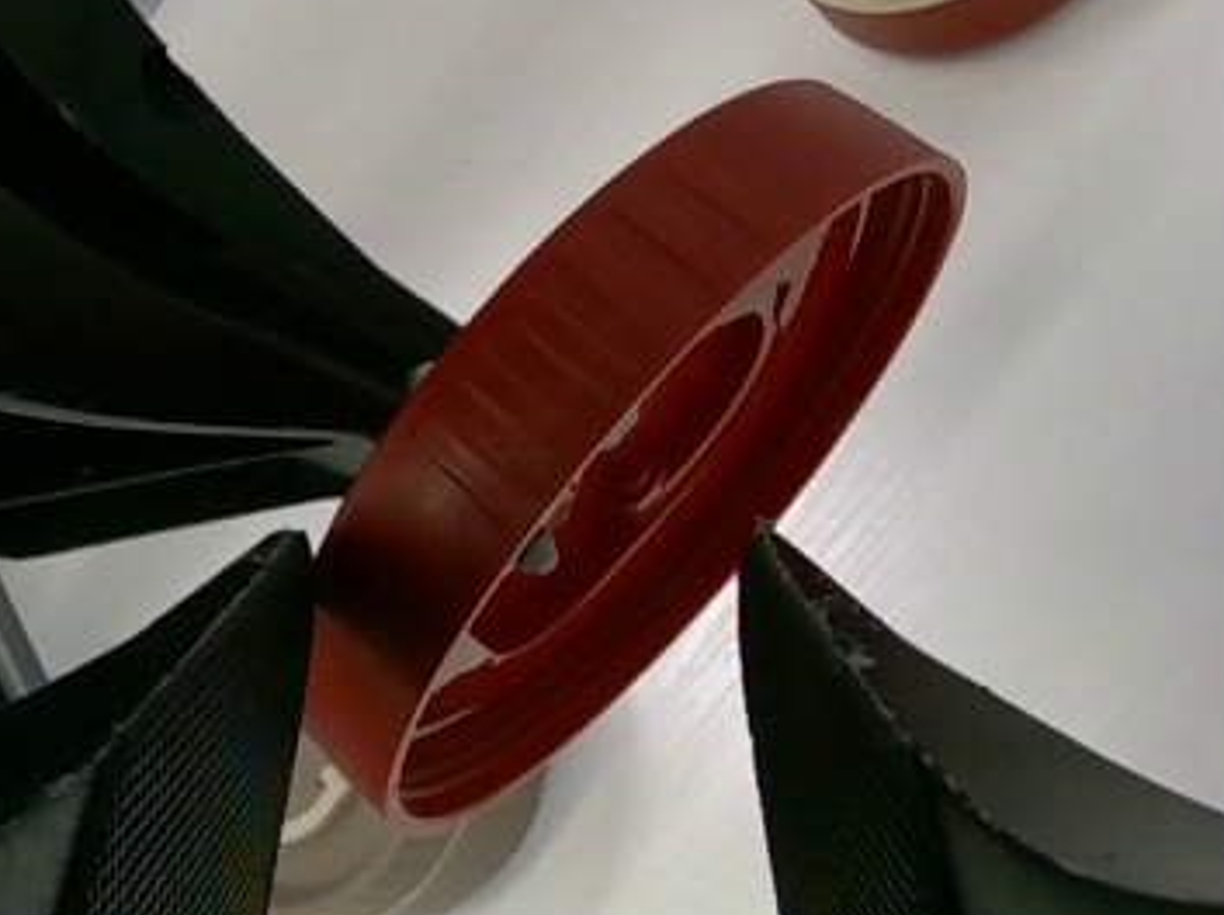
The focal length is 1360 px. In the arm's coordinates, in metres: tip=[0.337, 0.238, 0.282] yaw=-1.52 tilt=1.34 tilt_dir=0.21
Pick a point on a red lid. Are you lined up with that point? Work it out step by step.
Red lid: at (757, 206)
Where the gripper would land if lowered straight down: (1088, 798)
Gap right in the image ≈ 0.033 m (measured in the arm's xy plane; from this camera angle, the point appears left of the landing spot)
Gap up in the image ≈ 0.030 m
Image right, in the arm's axes = (cos(yaw), sin(yaw)) = (cos(-1.52), sin(-1.52)) = (0.051, -0.999)
Image up, in the arm's axes = (-sin(yaw), cos(yaw)) = (0.999, 0.051)
Move = gap right × image right + gap up × image up = 0.033 × (0.051, -0.999) + 0.030 × (0.999, 0.051) = (0.032, -0.031) m
New position = tip + move = (0.337, 0.238) + (0.032, -0.031) = (0.369, 0.207) m
Distance to move = √(0.032² + (-0.031)²) = 0.045 m
Lined up (within 0.02 m)? 0.045 ≥ 0.02, so no
